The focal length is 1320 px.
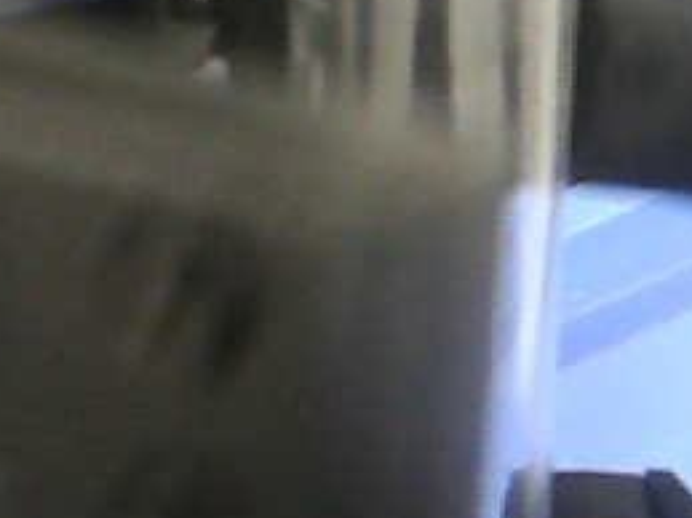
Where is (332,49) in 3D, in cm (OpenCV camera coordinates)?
(-0.1, -1.6, 9.8)

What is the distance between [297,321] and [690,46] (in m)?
0.074

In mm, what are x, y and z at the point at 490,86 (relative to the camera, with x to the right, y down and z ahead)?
(11, -13, 100)

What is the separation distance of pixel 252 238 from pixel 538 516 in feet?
0.181

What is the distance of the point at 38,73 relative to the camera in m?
0.067

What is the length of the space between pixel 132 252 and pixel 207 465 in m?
0.010

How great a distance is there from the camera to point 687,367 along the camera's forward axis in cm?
36.9

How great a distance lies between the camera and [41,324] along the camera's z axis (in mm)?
64

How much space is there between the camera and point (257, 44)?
0.145 m

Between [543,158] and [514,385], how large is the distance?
0.090ft

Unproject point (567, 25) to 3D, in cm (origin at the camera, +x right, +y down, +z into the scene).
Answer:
(1.8, -1.9, 10.8)

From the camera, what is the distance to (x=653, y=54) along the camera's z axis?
0.118 m

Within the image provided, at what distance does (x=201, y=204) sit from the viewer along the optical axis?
5.6 cm

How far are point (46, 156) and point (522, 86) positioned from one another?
49mm

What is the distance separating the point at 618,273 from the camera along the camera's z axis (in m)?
0.369

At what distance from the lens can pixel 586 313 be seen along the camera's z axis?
1.223ft

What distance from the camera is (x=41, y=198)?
0.201 feet

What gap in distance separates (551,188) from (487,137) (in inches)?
0.47
